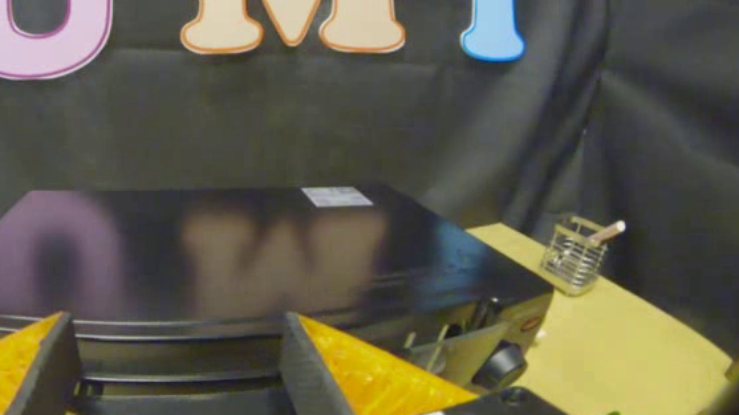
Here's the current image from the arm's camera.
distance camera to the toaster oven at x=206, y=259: 21.4 cm
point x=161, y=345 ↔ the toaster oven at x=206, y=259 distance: 7.5 cm
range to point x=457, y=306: 21.1 cm
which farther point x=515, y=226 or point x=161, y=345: point x=515, y=226
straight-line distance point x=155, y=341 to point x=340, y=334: 7.1 cm
